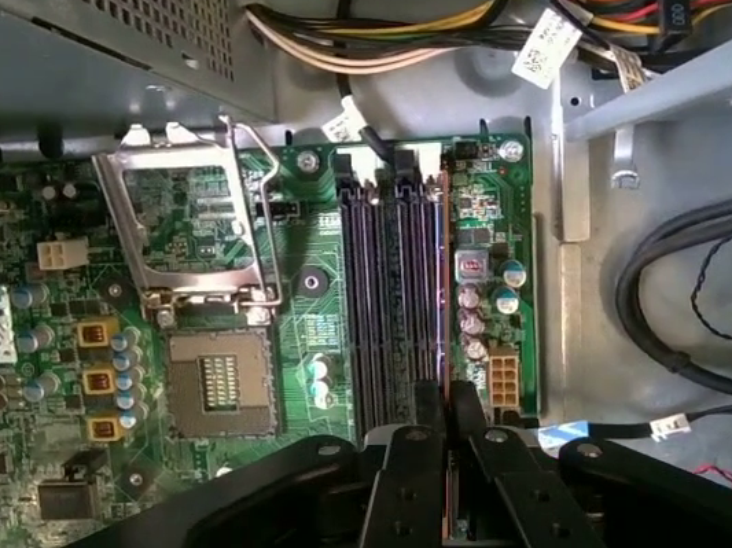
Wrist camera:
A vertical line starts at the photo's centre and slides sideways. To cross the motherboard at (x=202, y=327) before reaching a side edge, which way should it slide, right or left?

left

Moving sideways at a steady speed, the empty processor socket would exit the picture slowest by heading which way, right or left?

right

